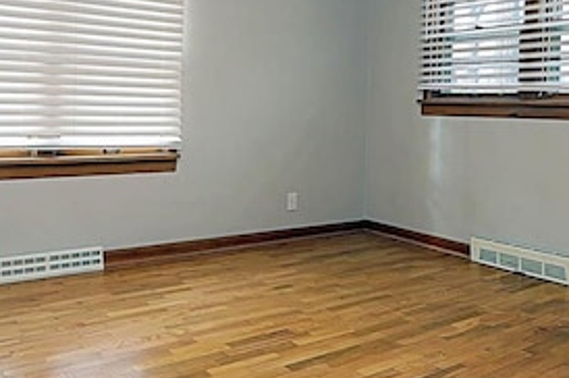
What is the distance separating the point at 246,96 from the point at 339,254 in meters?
1.29

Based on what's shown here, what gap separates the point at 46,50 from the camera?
3.65 meters

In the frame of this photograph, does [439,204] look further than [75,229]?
Yes

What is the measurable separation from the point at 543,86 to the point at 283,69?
180 centimetres

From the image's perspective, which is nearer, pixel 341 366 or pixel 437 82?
pixel 341 366

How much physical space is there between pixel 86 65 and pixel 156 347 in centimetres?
185

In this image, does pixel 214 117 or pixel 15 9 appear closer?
pixel 15 9

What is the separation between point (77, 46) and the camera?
3.76m

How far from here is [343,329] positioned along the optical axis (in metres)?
3.11

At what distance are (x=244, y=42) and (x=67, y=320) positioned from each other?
2.29 metres

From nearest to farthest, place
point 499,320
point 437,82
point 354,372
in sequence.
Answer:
1. point 354,372
2. point 499,320
3. point 437,82

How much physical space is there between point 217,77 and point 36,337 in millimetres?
2152

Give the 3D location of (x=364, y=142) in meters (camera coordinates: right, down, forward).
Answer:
(0.66, -0.40, 5.29)

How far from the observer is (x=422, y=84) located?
4745 millimetres

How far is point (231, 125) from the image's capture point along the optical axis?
4.50 metres

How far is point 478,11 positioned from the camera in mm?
4314

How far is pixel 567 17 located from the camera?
3.77 m

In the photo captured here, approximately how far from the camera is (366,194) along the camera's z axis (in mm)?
5349

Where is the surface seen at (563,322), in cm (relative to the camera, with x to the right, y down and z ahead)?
(136, 63, 324)

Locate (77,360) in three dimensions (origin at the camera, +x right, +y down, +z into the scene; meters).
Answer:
(-0.83, 0.67, 2.65)

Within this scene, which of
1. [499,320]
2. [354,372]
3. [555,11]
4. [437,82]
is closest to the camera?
[354,372]

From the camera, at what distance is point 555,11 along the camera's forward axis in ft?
12.6

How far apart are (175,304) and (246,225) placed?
136cm
